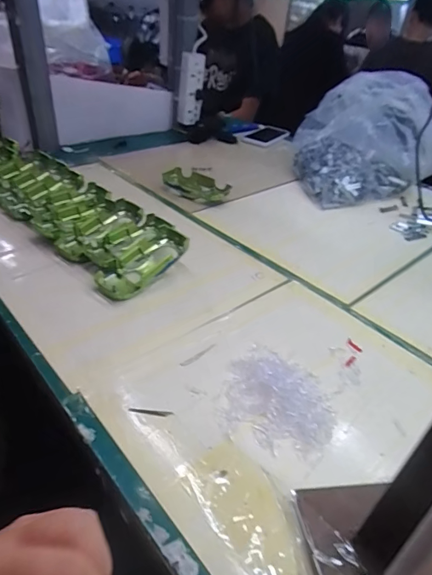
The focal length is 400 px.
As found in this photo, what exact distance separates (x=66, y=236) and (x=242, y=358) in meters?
0.318

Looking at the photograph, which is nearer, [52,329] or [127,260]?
[52,329]

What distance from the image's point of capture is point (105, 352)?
426mm

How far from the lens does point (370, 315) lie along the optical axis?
51.1cm

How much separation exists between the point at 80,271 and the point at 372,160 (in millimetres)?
667

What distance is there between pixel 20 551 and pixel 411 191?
85.0cm

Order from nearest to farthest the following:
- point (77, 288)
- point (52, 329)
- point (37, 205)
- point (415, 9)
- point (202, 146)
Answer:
point (52, 329) → point (77, 288) → point (37, 205) → point (202, 146) → point (415, 9)

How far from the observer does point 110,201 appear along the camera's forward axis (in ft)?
2.109

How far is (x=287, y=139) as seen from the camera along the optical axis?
1.062 m

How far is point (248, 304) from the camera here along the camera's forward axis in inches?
19.86

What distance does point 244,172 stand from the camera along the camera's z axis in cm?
91.3

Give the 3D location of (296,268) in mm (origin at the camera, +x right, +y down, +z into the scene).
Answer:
(119, -29, 589)

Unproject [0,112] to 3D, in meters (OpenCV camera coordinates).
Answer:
(-0.515, -0.418, 0.956)

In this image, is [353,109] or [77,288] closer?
[77,288]

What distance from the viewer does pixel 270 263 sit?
1.921 feet

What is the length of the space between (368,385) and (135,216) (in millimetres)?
395

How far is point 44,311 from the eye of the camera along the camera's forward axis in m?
0.472

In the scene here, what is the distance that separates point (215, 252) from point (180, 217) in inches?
4.60

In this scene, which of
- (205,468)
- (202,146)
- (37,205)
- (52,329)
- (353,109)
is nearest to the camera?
(205,468)

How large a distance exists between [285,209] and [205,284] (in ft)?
0.976

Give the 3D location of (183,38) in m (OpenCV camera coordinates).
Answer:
(-0.076, -0.591, 0.950)

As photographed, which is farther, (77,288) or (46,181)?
(46,181)

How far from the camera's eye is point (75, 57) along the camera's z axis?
39.32 inches
